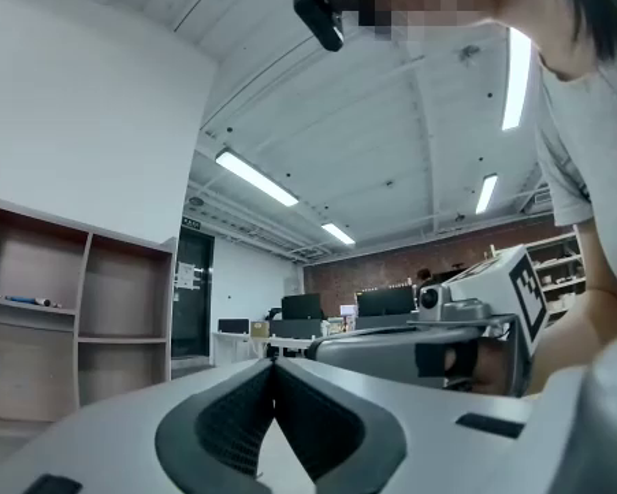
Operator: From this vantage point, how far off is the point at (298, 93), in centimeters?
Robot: 170.7 centimeters
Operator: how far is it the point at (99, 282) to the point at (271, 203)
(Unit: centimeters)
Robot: 298.5 centimeters
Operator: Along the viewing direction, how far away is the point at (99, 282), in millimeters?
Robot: 425 millimeters
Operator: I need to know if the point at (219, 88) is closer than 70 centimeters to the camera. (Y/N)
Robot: N
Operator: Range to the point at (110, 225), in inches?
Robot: 20.2 inches
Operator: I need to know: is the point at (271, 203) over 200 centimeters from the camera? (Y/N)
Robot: Y
